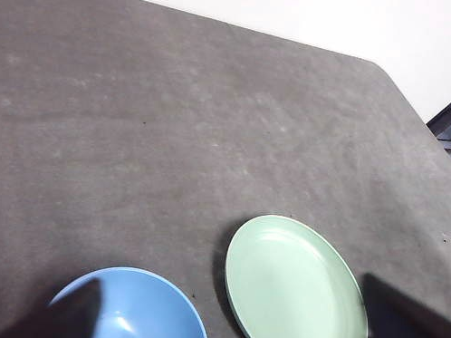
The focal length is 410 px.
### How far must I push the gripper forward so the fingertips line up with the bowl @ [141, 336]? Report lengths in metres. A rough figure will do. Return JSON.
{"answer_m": 0.19}

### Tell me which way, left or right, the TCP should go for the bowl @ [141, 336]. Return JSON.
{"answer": "left"}

